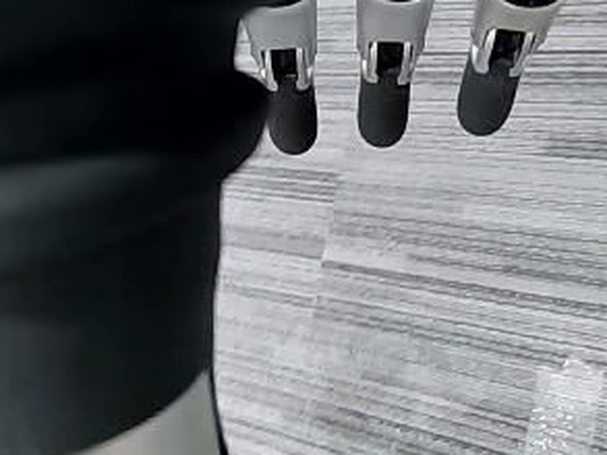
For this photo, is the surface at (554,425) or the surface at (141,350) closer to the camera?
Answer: the surface at (141,350)
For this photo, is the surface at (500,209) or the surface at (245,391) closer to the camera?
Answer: the surface at (500,209)
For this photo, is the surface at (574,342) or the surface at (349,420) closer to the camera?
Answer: the surface at (574,342)
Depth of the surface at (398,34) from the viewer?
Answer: 0.15 m
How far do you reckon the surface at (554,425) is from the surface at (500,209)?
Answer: 0.21 m
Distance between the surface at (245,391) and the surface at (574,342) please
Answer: 0.36 m
